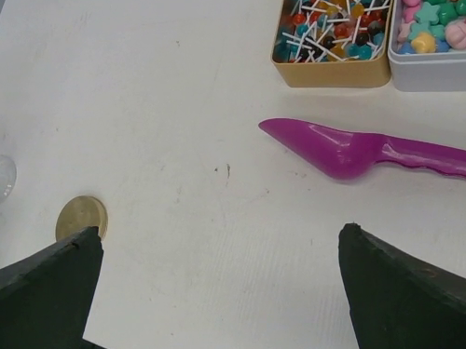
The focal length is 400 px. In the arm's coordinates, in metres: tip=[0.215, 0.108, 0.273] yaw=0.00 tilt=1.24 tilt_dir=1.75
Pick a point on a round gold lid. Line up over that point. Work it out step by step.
Round gold lid: pixel (83, 213)
Where the gripper would land: (351, 282)
Error right in the picture ≈ -0.338 m
Error up in the picture ≈ 0.101 m
Picture right, in the arm's axes = (cos(yaw), sin(yaw)) = (cos(0.00), sin(0.00)) = (1.000, 0.000)
Picture up, in the arm's axes = (-sin(yaw), cos(yaw)) = (0.000, 1.000)
Move = error right · picture right + error up · picture up = -0.338 · (1.000, 0.000) + 0.101 · (0.000, 1.000) = (-0.338, 0.101) m
Target = tip + move = (0.215, 0.108) + (-0.338, 0.101) = (-0.123, 0.209) m
Distance to move = √((-0.338)² + 0.101²) = 0.353 m
Lined up before the move (within 0.02 m)? 0.353 ≥ 0.02, so no
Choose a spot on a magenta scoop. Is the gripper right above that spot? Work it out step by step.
Magenta scoop: pixel (338, 151)
Where the gripper would land: (351, 282)
Error right in the picture ≈ 0.009 m (measured in the arm's xy plane; from this camera angle, the point appears left of the landing spot)
Error up in the picture ≈ 0.110 m
Picture right, in the arm's axes = (cos(yaw), sin(yaw)) = (cos(0.00), sin(0.00)) = (1.000, 0.000)
Picture up, in the arm's axes = (-sin(yaw), cos(yaw)) = (0.000, 1.000)
Move = error right · picture right + error up · picture up = 0.009 · (1.000, 0.000) + 0.110 · (0.000, 1.000) = (0.009, 0.110) m
Target = tip + move = (0.215, 0.108) + (0.009, 0.110) = (0.224, 0.218) m
Distance to move = √(0.009² + 0.110²) = 0.110 m
Lined up (within 0.02 m)? 0.110 ≥ 0.02, so no
